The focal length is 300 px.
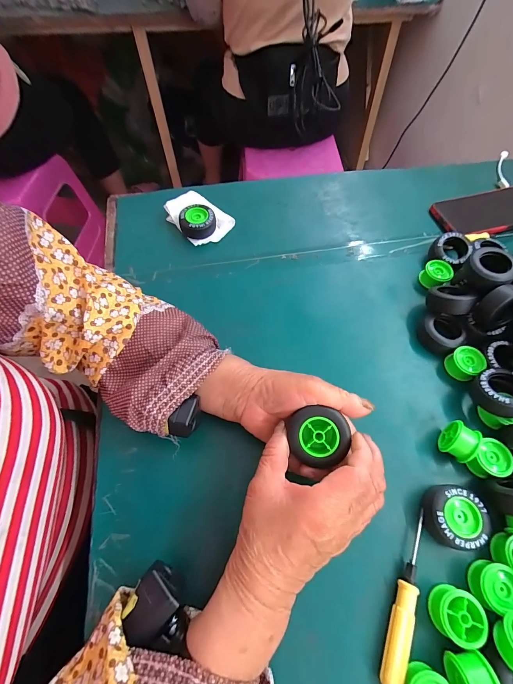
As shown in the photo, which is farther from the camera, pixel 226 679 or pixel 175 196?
pixel 175 196

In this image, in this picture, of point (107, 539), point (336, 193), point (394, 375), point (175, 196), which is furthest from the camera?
point (336, 193)

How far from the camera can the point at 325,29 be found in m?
0.585

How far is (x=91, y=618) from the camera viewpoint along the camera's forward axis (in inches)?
9.18

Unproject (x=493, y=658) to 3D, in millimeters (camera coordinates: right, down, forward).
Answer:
(171, 228, 220)

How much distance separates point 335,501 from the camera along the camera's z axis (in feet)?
0.657

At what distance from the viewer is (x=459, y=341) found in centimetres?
33.9

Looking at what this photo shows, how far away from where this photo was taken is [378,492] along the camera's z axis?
22.0 centimetres

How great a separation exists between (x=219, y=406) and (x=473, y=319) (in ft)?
0.990

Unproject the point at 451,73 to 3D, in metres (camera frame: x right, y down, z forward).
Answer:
(0.513, -0.709, 0.804)

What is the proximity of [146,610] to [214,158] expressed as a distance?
1.522 m

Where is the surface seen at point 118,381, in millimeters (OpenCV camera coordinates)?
(-125, 36, 276)

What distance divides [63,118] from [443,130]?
1118 mm

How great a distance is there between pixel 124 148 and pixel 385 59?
3.664 ft

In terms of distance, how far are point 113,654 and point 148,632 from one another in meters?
0.024

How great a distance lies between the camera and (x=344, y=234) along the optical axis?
441 mm

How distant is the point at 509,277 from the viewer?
1.061 ft

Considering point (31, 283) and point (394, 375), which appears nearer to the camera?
point (31, 283)

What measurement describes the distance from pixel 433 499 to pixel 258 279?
0.298 metres

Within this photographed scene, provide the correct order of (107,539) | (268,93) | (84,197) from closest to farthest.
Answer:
(107,539) < (268,93) < (84,197)

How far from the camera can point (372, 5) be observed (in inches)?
31.86

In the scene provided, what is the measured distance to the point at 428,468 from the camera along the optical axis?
0.983 feet

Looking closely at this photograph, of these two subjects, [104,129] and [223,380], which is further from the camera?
[104,129]
